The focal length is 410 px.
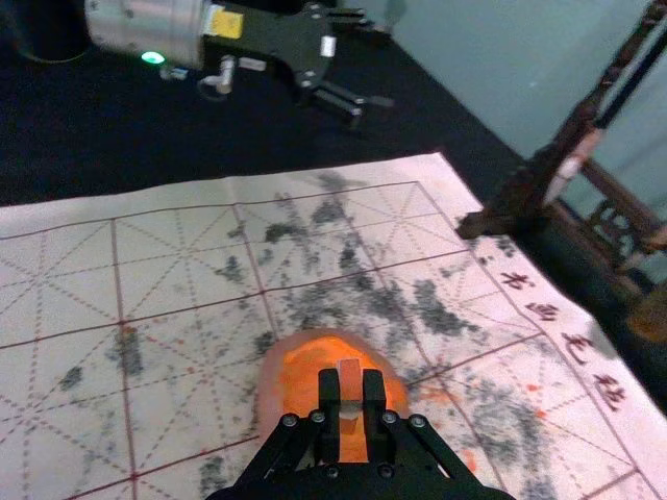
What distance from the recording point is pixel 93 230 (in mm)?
323

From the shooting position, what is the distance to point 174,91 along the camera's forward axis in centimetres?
47.5

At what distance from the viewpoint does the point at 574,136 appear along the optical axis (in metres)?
0.312

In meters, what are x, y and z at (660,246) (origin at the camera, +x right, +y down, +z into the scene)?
(0.212, -0.002, 0.262)

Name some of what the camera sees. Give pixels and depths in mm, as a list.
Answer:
- small block (351, 384): 152 mm
- ink dish (303, 367): 262 mm

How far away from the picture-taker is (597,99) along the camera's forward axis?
0.974ft

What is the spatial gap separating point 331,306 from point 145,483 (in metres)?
0.161

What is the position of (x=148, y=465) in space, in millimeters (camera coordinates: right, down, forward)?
(-100, 118, 224)

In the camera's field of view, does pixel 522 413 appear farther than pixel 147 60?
No

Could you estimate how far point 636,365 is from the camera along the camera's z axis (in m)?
0.315

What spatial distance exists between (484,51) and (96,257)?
1.688ft

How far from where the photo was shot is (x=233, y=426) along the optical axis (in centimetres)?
24.5

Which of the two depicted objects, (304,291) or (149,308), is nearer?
(149,308)

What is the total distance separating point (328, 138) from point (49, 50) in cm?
26.4

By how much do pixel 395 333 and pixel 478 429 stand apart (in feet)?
0.273

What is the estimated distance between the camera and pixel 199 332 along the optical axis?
0.922ft

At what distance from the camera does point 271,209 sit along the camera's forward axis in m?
0.374

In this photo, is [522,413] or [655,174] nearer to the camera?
[522,413]
